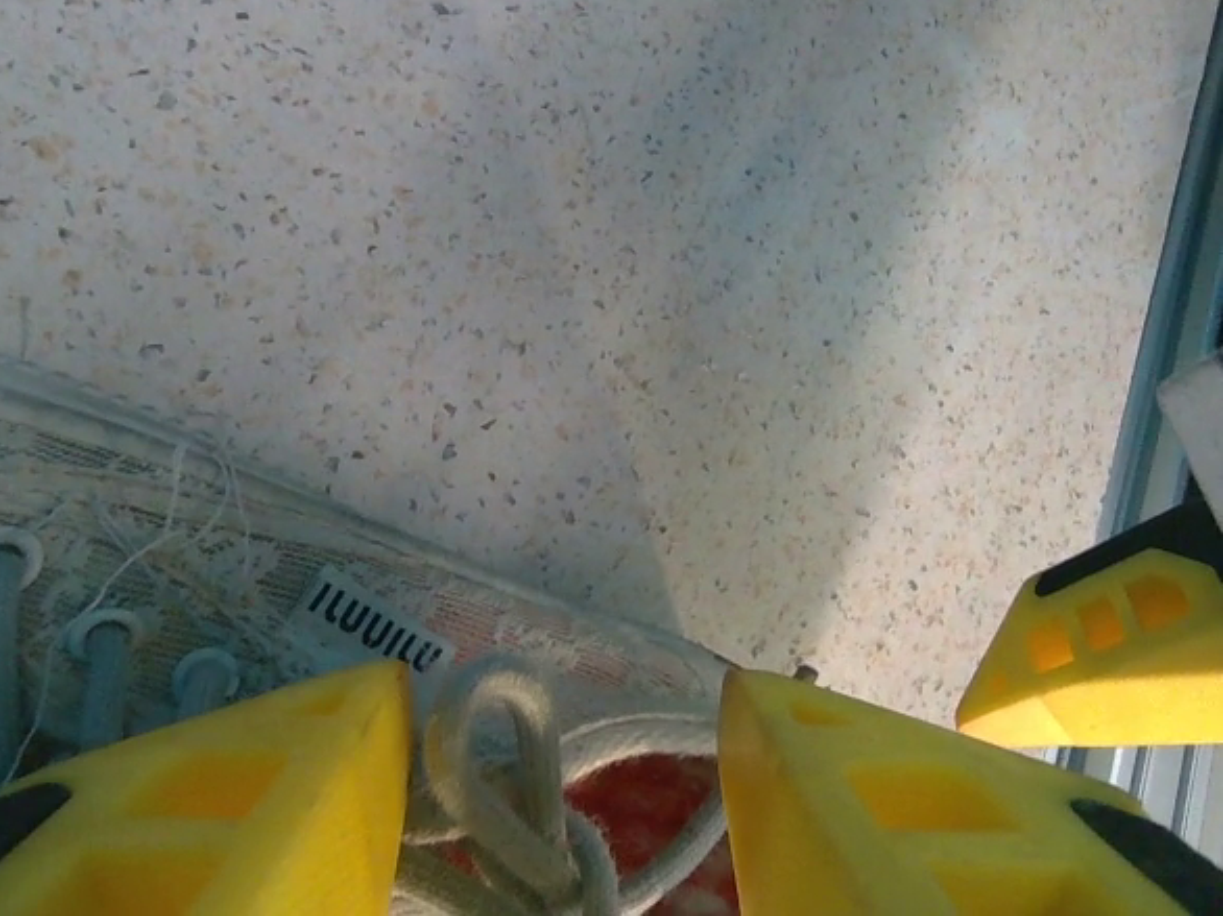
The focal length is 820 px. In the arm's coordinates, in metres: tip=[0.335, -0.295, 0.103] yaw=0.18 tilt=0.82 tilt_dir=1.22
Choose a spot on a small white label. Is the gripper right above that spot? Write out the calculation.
Small white label: pixel (343, 624)
Going straight down, the gripper lands at: (504, 694)
Offset right in the image ≈ -0.018 m
Offset up in the image ≈ 0.008 m
Image right, in the arm's axes = (cos(yaw), sin(yaw)) = (cos(0.18), sin(0.18)) = (0.984, 0.179)
Image up, in the arm's axes = (-sin(yaw), cos(yaw)) = (-0.179, 0.984)
Move = offset right × image right + offset up × image up = -0.018 × (0.984, 0.179) + 0.008 × (-0.179, 0.984) = (-0.019, 0.005) m
Goal = tip + move = (0.335, -0.295) + (-0.019, 0.005) = (0.316, -0.290) m
Distance to move = √((-0.019)² + 0.005²) = 0.01965 m
Lined up (within 0.02 m)? 0.01965 < 0.02, so yes
